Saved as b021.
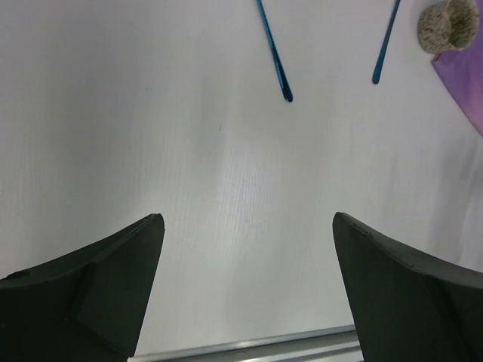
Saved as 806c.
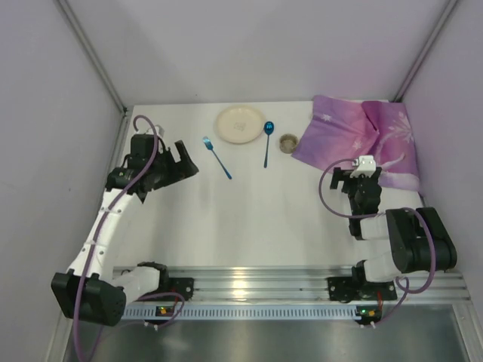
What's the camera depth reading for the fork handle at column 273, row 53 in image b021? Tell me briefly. Estimated at 0.339 m.
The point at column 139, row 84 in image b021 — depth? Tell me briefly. Somewhere near 0.294 m.
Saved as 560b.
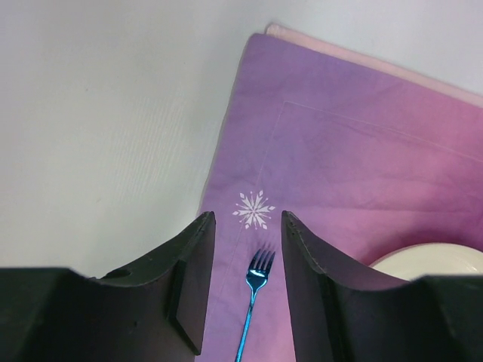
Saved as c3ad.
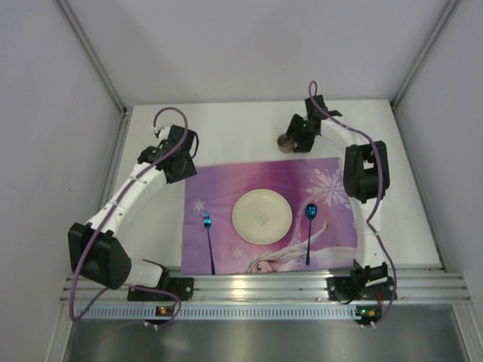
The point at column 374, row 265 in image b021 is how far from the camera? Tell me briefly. Close to 0.100 m.
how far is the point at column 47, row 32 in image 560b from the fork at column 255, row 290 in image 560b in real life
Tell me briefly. Somewhere around 0.323 m.
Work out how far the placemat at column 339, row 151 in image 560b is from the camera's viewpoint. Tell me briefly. 0.292 m from the camera.
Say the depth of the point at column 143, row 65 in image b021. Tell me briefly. 0.292 m or so.
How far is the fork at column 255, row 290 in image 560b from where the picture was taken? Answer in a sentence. It's 0.323 m away.
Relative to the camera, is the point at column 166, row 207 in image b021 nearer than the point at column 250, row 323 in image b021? Yes
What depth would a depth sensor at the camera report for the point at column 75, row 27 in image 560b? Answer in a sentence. It's 0.262 m away.
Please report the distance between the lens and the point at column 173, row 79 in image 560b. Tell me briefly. Looks like 0.274 m.
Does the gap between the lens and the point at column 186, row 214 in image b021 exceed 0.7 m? No
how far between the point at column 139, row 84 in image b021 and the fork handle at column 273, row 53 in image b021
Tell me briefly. roughly 0.154 m
